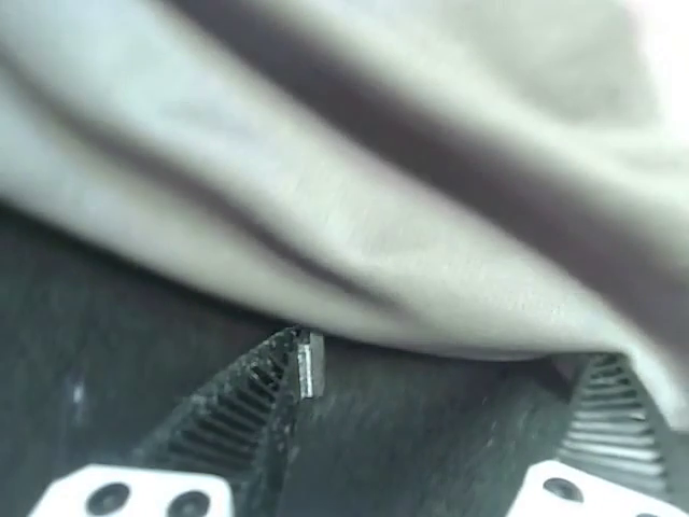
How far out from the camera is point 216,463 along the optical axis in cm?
8.6

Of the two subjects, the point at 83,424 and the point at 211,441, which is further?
the point at 83,424

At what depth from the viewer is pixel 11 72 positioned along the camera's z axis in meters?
0.11

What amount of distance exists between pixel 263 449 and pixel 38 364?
0.08m

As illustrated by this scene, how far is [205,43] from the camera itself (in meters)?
0.11

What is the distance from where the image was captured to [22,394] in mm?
128

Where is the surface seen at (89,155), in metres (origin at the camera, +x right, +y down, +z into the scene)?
(-0.063, -0.025, 0.117)

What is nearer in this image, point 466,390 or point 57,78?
point 57,78

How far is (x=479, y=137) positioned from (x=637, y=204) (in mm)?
40

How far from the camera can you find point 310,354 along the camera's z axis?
0.13 meters

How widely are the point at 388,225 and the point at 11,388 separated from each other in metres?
0.11

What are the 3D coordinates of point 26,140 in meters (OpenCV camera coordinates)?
(-0.078, -0.028, 0.115)

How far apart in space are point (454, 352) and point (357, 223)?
44 millimetres

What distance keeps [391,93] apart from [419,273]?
4.2 cm

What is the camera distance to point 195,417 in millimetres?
91

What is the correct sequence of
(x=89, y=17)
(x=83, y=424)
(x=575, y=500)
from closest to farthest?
(x=575, y=500) → (x=89, y=17) → (x=83, y=424)

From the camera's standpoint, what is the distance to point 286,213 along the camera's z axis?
0.12 metres

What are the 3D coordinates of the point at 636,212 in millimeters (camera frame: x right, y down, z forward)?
(65, -11, 112)

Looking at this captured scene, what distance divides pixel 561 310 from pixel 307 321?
64 mm

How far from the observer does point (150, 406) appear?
13.1cm

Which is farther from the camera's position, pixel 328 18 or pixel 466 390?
pixel 466 390

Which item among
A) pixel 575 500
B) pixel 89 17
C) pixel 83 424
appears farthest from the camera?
pixel 83 424

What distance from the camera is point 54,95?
108 millimetres
